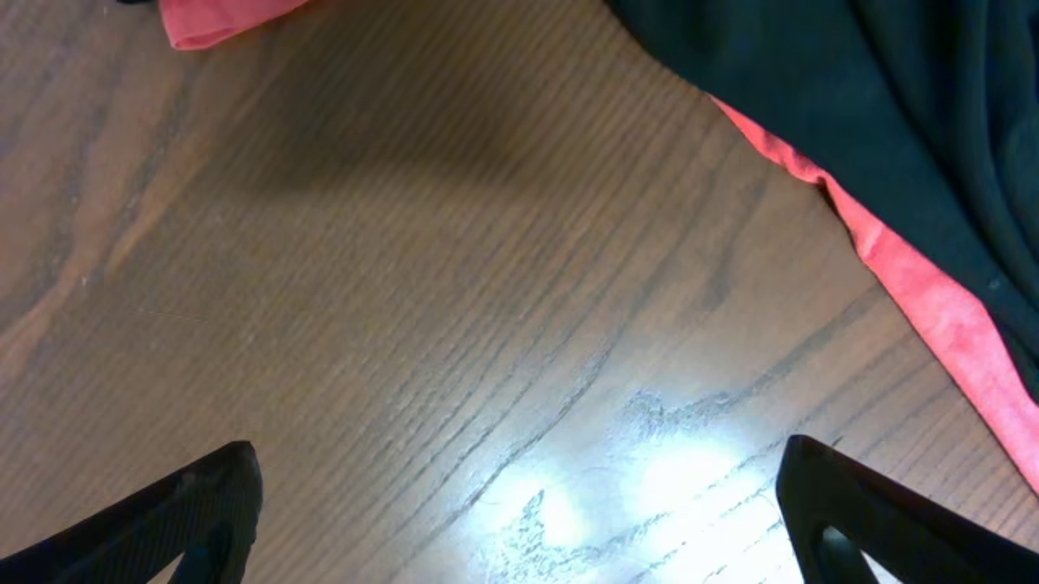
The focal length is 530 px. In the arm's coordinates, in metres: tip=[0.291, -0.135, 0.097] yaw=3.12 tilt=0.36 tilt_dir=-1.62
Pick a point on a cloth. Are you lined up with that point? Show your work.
Cloth: pixel (888, 83)
Where the gripper would land: (512, 361)
Offset right in the picture ≈ 0.130 m
Offset up in the picture ≈ 0.101 m
Picture right, in the arm's axes = (cos(yaw), sin(yaw)) = (cos(3.12), sin(3.12)) = (-1.000, 0.022)
Picture up, in the arm's axes = (-sin(yaw), cos(yaw)) = (-0.022, -1.000)
Move = offset right × picture right + offset up × picture up = 0.130 × (-1.000, 0.022) + 0.101 × (-0.022, -1.000) = (-0.132, -0.098) m
Goal = tip + move = (0.291, -0.135) + (-0.132, -0.098) = (0.159, -0.233) m
Length of the move = √((-0.132)² + (-0.098)²) = 0.164 m
Lined up (within 0.02 m)? 0.164 ≥ 0.02, so no
